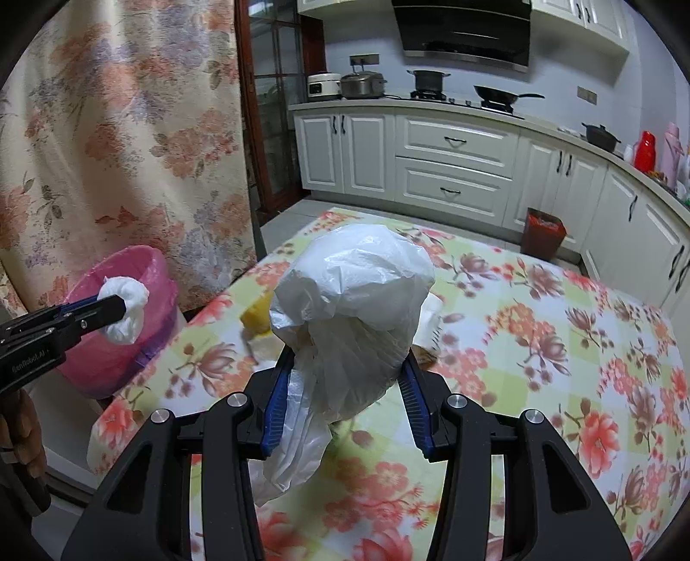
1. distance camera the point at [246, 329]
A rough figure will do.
0.30m
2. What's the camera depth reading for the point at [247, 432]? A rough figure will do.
0.07m
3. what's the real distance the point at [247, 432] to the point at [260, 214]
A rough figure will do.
2.04m
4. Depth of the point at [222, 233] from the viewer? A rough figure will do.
0.60m
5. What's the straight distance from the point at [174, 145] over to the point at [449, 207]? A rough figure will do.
1.51m
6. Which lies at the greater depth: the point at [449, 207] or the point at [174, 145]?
the point at [449, 207]
